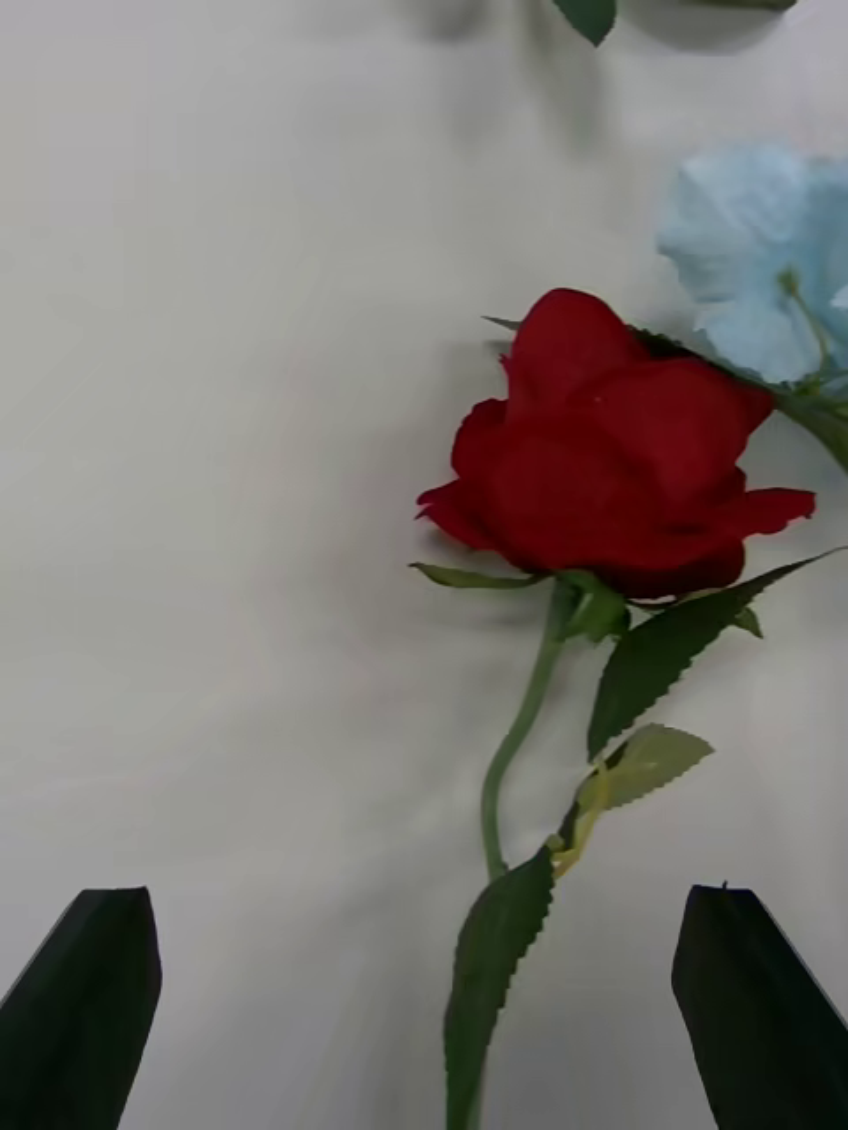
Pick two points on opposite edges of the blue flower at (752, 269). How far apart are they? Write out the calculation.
True size ≈ 5.3 cm
Edge pixels: (752, 147), (752, 375)
Apparent size = 375 - 147 = 228 px
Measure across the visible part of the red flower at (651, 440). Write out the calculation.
True size ≈ 5.5 cm
Edge pixels: (580, 569), (697, 358)
Apparent size = √((697 - 580)² + (569 - 358)²) = 241 px
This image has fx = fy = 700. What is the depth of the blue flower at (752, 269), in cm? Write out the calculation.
Distance from the camera = focal length · true size / apparent size = 700 · 5.3 / 228 = 16.3 cm
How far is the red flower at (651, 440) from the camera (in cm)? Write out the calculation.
Distance from the camera = focal length · true size / apparent size = 700 · 5.5 / 241 = 16.0 cm
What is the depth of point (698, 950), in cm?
10.4
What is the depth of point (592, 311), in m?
0.16
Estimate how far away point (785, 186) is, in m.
0.16
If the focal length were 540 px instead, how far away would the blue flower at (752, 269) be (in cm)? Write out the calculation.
Distance from the camera = focal length · true size / apparent size = 540 · 5.3 / 228 = 12.6 cm
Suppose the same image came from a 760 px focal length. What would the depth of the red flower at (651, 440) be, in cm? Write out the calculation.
Distance from the camera = focal length · true size / apparent size = 760 · 5.5 / 241 = 17.3 cm
